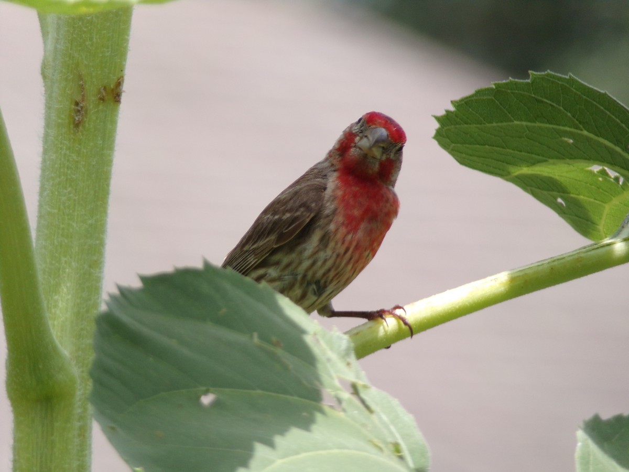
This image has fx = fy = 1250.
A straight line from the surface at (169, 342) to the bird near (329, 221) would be 24.7 centimeters long.
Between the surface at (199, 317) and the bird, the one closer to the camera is the surface at (199, 317).
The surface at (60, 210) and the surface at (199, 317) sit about 3.6 centimeters from each other.
